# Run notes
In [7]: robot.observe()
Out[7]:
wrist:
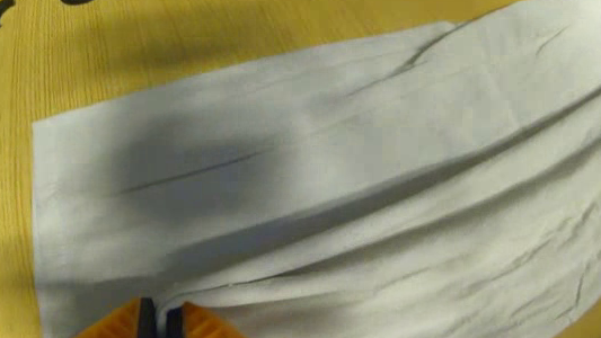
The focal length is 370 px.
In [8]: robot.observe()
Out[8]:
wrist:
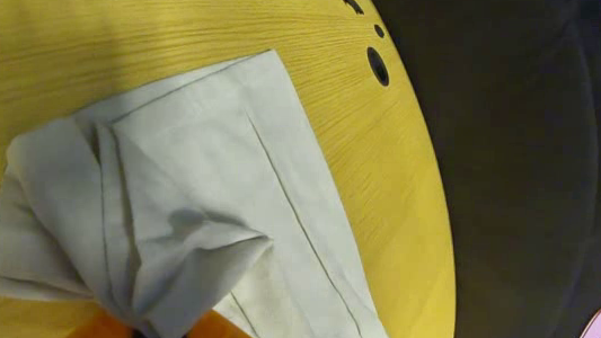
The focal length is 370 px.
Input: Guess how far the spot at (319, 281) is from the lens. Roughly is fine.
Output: 24 cm
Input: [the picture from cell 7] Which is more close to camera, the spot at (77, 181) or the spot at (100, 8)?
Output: the spot at (77, 181)
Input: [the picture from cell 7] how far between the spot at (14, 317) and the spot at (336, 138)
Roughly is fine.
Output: 22 cm
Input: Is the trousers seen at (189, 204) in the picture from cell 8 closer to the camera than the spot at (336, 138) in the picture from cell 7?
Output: yes
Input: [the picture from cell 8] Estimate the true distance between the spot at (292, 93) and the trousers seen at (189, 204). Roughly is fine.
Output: 13 cm
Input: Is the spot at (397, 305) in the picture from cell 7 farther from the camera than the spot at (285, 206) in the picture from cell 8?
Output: no
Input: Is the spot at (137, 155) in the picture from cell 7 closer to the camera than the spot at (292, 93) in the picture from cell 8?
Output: yes
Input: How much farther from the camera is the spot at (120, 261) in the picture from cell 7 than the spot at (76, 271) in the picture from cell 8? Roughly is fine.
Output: 6 cm
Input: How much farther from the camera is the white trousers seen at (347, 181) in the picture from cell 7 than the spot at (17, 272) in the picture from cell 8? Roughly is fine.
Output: 10 cm
